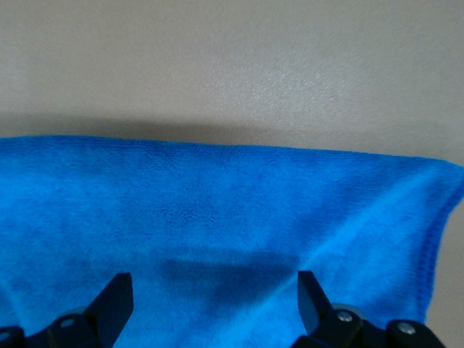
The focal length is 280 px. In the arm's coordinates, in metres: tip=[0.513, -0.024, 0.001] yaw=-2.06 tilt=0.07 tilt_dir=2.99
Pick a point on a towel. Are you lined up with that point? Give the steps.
Towel: at (213, 226)
Where the gripper would land: (215, 277)
Offset right in the picture ≈ 0.000 m
Offset up in the picture ≈ 0.032 m
Picture right, in the arm's axes = (cos(yaw), sin(yaw)) = (cos(-2.06), sin(-2.06)) = (-0.470, -0.883)
Picture up, in the arm's axes = (-sin(yaw), cos(yaw)) = (0.883, -0.470)
Move = offset right * picture right + offset up * picture up = 0.000 * (-0.470, -0.883) + 0.032 * (0.883, -0.470) = (0.028, -0.015) m
New position = tip + move = (0.513, -0.024) + (0.028, -0.015) = (0.541, -0.039) m
Length of the move = sqrt(0.028^2 + (-0.015)^2) = 0.032 m
Lined up (within 0.02 m)? 0.032 >= 0.02, so no
